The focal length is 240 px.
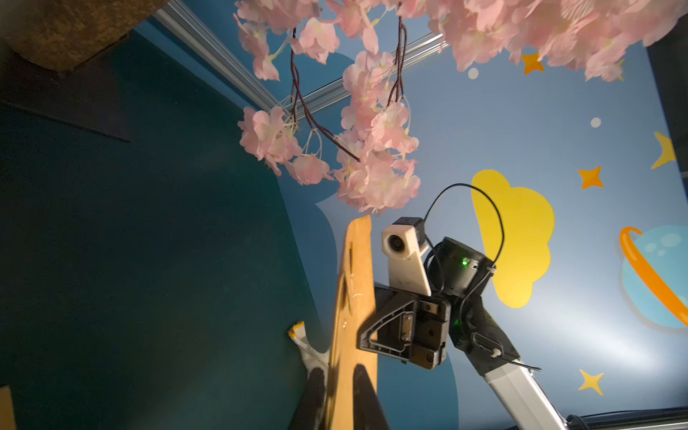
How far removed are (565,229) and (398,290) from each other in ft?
1.988

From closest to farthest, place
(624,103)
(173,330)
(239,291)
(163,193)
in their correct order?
(173,330) < (163,193) < (239,291) < (624,103)

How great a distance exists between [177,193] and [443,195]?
0.606 meters

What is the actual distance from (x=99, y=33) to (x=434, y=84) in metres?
0.665

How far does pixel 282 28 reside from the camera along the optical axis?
0.211 m

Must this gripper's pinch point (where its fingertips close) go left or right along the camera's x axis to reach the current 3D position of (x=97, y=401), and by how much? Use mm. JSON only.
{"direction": "left", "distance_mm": 208}

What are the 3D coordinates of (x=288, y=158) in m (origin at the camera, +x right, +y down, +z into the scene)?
(-0.051, -0.071, 0.244)

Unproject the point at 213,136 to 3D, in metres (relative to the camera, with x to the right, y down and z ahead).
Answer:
(-0.240, -0.174, 0.460)

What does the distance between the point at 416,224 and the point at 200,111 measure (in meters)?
0.436

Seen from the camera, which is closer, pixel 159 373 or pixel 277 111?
pixel 277 111

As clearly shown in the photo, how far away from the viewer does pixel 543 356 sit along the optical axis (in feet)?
2.086

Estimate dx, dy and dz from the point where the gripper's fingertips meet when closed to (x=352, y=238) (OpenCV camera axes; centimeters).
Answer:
(0.9, -4.7, 7.3)

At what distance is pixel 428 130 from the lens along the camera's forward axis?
0.652m

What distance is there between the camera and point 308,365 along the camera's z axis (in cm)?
53.7

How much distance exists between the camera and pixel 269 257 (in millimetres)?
530

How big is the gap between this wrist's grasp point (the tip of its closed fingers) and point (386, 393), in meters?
0.776

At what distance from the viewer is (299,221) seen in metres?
0.710

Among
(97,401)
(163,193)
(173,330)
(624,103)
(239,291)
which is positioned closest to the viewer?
(97,401)

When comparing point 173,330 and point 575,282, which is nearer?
point 173,330

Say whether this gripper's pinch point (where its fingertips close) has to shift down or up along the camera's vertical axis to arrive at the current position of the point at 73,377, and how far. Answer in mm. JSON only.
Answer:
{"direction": "down", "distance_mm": 59}

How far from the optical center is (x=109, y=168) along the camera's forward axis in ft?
0.875

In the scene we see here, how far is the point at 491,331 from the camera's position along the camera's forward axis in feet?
1.037

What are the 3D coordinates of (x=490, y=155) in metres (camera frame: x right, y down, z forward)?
(0.394, -0.191, 0.625)

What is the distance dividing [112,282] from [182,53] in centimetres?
37.9

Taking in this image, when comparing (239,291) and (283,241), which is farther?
(283,241)

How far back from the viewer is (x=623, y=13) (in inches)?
6.78

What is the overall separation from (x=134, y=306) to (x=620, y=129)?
978 mm
